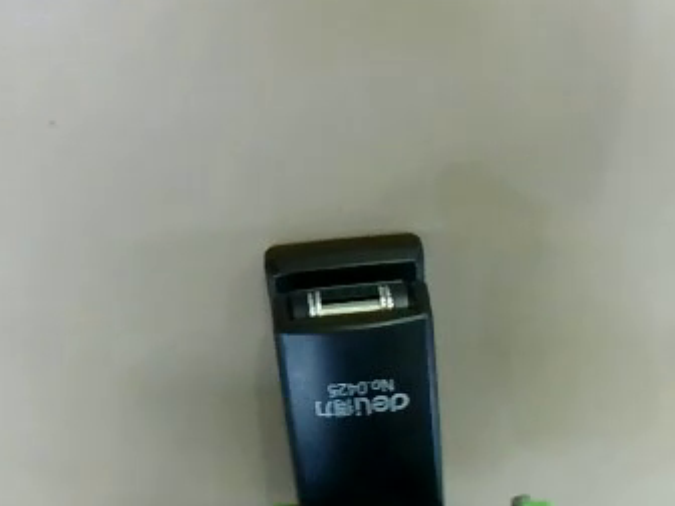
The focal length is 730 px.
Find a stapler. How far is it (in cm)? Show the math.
Pixel: (370, 500)
Edges: (298, 501), (439, 485)
Span in pixels = √((439 − 298)² + (501 − 485)²) = 142 px
Actual span ≈ 2.7 cm
Distance from the camera = focal length × actual span / span in pixels = 730 × 2.7 / 142 = 13.9 cm
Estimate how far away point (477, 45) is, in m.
0.133
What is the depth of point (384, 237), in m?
0.143
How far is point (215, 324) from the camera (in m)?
0.157
